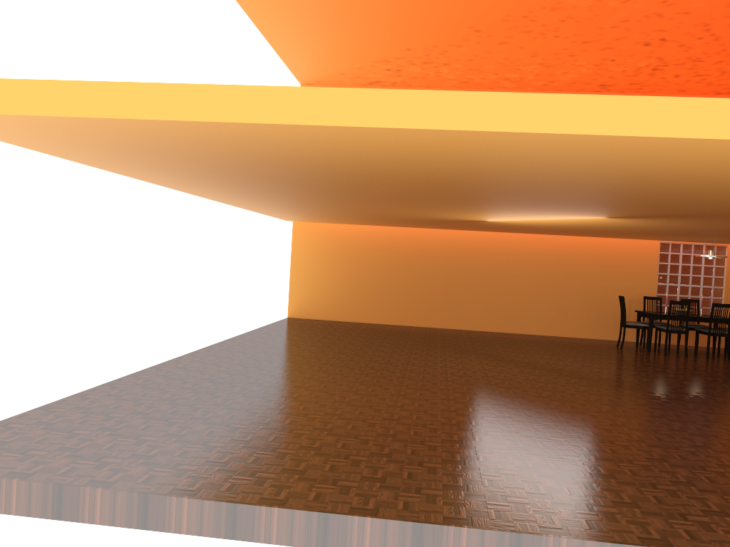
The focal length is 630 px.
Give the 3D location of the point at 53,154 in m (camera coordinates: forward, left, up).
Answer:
(4.21, 2.07, 0.79)

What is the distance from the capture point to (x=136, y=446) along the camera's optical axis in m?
3.58

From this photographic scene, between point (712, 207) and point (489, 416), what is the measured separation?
247 cm

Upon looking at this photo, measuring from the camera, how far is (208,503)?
113 inches

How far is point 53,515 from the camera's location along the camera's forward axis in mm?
2960

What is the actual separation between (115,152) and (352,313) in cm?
758

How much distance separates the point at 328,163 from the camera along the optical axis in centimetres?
390

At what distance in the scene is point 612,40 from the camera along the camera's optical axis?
832cm

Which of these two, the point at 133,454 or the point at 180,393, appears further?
the point at 180,393

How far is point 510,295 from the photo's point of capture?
431 inches

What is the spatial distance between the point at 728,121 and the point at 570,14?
5613 mm

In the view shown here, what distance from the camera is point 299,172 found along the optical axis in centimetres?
439

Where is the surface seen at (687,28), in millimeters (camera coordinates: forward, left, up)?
(7763, -3961, 3007)

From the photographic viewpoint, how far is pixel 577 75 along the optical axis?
9.85 m

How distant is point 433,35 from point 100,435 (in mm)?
6778

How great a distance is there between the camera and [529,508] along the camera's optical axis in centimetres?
300

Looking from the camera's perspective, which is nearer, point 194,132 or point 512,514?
point 512,514

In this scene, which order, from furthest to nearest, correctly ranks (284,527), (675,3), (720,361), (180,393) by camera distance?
(720,361), (675,3), (180,393), (284,527)

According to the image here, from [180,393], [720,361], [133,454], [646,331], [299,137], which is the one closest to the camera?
[299,137]

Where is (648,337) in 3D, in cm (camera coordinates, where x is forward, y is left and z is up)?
(938, -420, -96)

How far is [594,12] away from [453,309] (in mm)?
5308

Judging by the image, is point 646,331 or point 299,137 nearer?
point 299,137

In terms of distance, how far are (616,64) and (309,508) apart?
8555 millimetres
